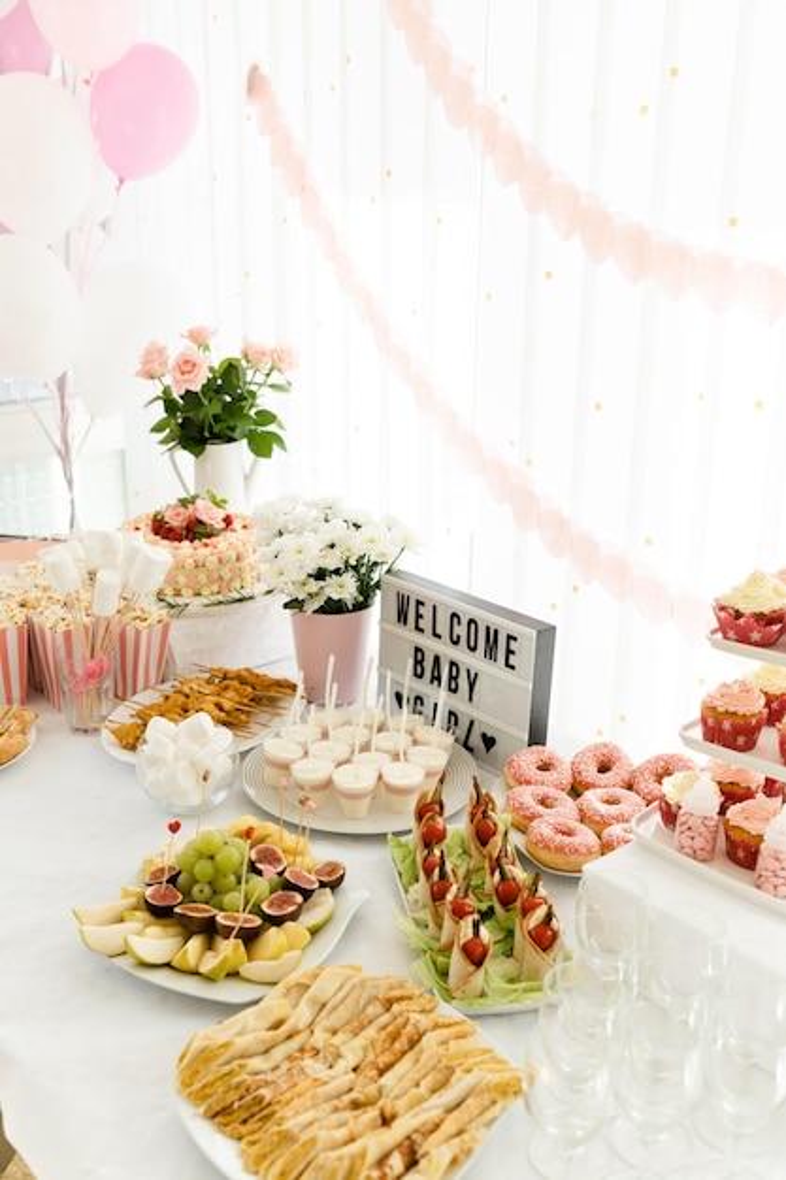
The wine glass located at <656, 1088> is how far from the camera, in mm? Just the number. 1701
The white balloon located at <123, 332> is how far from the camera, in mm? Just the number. 3053
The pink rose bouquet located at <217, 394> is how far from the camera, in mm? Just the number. 2785
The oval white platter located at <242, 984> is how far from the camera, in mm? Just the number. 1909
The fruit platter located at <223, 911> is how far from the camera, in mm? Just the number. 1972
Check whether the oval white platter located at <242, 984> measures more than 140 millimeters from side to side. Yes
